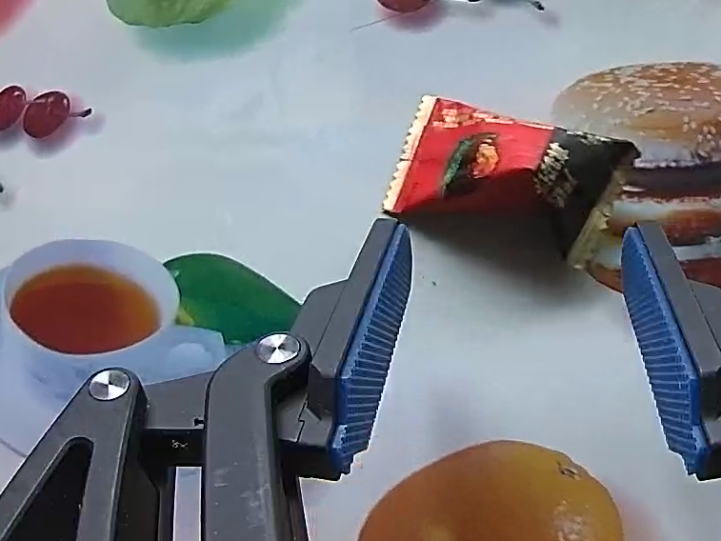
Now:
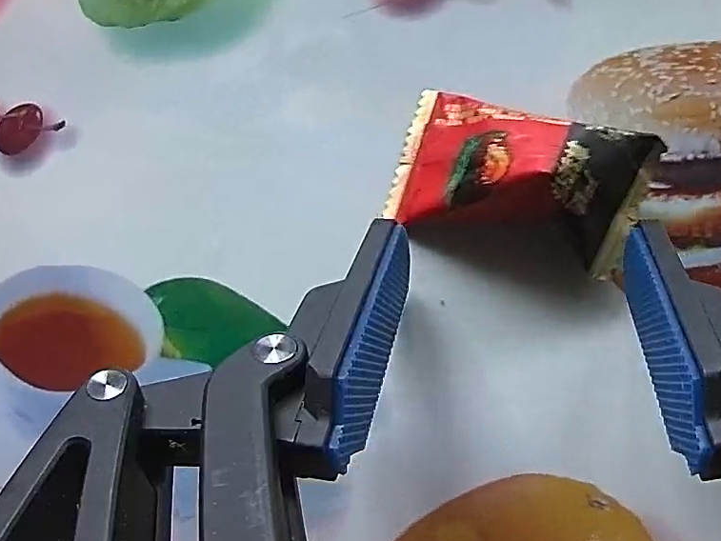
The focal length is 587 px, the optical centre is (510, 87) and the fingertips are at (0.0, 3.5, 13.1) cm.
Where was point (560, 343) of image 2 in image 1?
[541, 325]
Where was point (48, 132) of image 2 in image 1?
[74, 119]
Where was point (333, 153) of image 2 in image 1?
[340, 149]
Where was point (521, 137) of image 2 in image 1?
[509, 138]
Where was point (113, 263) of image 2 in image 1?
[133, 238]
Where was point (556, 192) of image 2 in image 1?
[538, 187]
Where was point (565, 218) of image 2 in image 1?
[545, 210]
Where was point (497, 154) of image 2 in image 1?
[488, 153]
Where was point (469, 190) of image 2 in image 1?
[461, 184]
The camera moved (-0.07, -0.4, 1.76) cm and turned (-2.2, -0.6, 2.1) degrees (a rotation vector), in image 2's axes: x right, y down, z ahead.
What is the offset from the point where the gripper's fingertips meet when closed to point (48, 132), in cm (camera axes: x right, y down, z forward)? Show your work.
Match in image 1: (74, 119)
Lens distortion: too large to triangulate
Depth ≈ 13.1 cm
Right of the camera ≈ -13.4 cm
Down from the camera ≈ 1.3 cm
From the fingertips = (right, down, depth) - fingertips = (-13.4, 1.3, 13.1) - (0.0, 3.5, 13.1) = (-13.4, -2.2, 0.0) cm
Is that point where the fingertips would close? no
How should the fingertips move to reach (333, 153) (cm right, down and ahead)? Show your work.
Match in image 1: (340, 149)
Lens distortion: small
Corrected for the turn = (340, 149) rotated by (2.2, 0.6, -2.1) degrees = (349, 132)
Shift in y = 132 - 153 = -21 px
Pixels from centre = 132 - 87 = 45 px
Depth = (focal length * move down - pixels from centre * move ahead) / shift = (587 * (-0.4) - 45 * 1.76) / (-21) = (-234.8 - 79.2) / (-21) = -314 / (-21) = 15.0 cm
Right of the camera ≈ -4.7 cm
Down from the camera ≈ 1.8 cm
From the fingertips = (right, down, depth) - fingertips = (-4.7, 1.8, 15.0) - (0.0, 3.5, 13.1) = (-4.7, -1.7, 1.9) cm
Is that point where the fingertips would close? no
